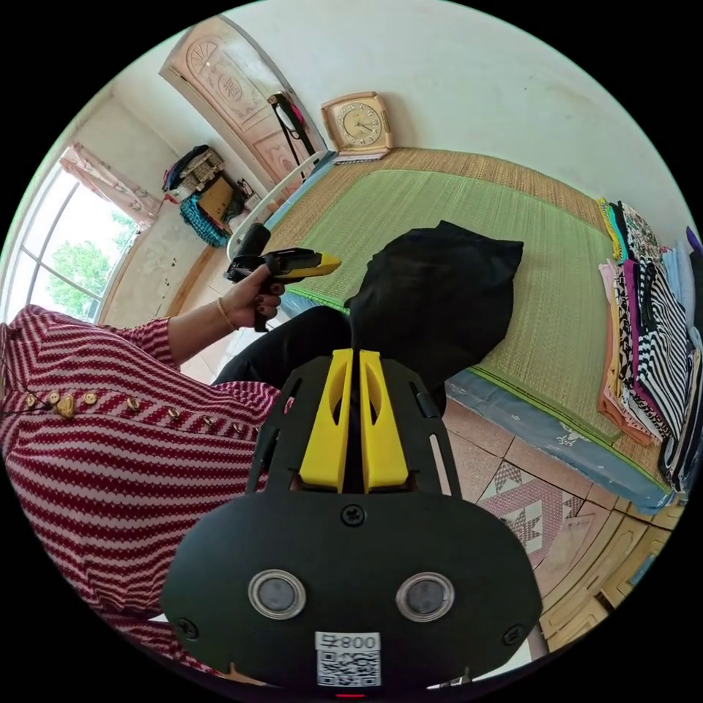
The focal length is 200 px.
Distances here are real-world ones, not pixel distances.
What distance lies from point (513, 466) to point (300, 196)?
178.1cm

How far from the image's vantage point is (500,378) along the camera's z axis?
1.210 ft

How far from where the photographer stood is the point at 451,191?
57.2 cm

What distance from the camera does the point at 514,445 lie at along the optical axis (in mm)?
730

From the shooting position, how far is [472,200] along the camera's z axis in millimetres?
529

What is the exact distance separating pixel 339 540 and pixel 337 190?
1164 millimetres

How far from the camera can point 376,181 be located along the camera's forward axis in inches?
28.69

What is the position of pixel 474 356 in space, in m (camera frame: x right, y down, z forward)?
(0.249, -0.004, 0.384)

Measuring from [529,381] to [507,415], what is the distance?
0.440 feet

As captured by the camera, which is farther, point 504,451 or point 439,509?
point 504,451

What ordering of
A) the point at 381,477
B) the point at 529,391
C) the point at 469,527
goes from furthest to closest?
the point at 529,391 > the point at 381,477 > the point at 469,527

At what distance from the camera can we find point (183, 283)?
7.223 feet

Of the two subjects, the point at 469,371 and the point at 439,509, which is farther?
the point at 469,371

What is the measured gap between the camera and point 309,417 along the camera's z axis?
78mm

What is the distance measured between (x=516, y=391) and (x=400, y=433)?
16.79 inches

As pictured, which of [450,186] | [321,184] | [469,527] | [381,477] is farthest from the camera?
[321,184]

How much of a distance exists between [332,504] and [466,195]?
3.004 ft

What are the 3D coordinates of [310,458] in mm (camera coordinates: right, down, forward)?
(-15, 34, 64)

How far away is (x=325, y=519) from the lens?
0.04 meters

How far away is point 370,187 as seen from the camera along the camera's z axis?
727mm

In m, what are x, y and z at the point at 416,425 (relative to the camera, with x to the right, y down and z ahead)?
(0.024, 0.026, 0.076)

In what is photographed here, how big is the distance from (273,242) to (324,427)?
102.6 centimetres

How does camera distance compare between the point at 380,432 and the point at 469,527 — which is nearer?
the point at 469,527
